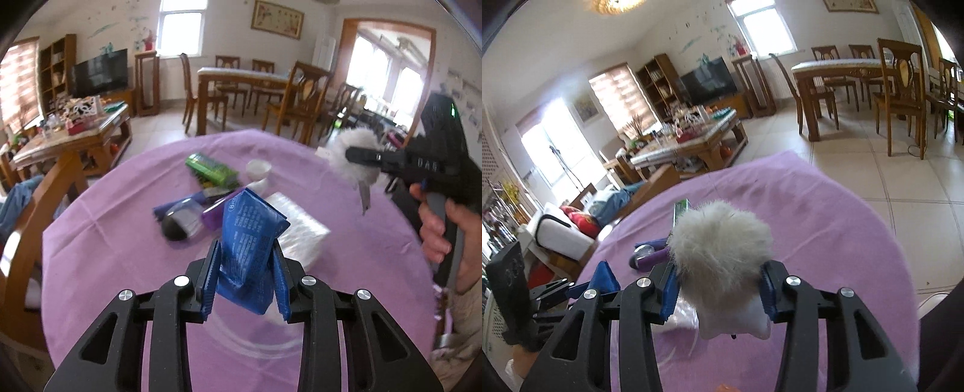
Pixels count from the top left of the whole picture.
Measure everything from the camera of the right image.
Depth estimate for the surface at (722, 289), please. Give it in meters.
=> It's roughly 0.088 m from the lens.
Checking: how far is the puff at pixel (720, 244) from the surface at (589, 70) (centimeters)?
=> Just about 463.3 cm.
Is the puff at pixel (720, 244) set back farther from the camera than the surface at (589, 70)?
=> No
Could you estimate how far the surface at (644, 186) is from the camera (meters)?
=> Depth: 1.098 m.
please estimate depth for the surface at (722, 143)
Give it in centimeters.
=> Depth: 226.4 cm.
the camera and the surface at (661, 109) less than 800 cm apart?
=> Yes
